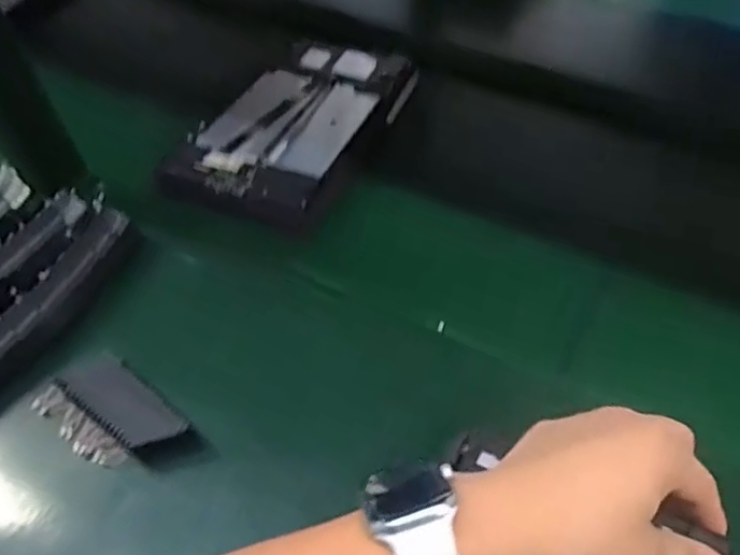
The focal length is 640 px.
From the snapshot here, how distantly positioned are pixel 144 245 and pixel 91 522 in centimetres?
21.1

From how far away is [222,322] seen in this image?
1.592 feet

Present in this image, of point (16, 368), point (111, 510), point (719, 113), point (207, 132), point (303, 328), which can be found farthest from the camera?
point (719, 113)

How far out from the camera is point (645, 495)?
29.2 cm

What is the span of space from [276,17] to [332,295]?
2.567ft

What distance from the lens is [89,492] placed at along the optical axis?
0.399 m

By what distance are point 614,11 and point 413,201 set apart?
0.504 meters

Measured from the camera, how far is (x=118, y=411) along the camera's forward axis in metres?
0.414

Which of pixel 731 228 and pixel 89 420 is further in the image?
pixel 731 228

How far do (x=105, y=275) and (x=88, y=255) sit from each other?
0.064 ft

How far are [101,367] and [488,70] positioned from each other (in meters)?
0.630

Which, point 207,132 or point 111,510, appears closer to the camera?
point 111,510

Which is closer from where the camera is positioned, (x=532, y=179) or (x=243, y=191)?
(x=243, y=191)

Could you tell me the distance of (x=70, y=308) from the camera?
47.5cm

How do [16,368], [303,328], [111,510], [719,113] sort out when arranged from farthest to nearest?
1. [719,113]
2. [303,328]
3. [16,368]
4. [111,510]

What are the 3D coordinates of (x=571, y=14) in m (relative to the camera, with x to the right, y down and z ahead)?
(0.292, -0.380, 0.920)

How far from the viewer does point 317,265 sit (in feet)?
1.729

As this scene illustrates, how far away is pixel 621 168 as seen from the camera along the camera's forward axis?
94.1 centimetres

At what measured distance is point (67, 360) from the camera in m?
0.444

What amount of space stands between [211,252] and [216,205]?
0.138ft

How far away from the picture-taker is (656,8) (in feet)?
2.677

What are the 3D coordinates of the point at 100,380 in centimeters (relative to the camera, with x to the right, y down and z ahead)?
(-17.5, 6.7, 42.8)

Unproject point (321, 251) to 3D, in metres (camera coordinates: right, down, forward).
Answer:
(-0.040, -0.022, 0.529)
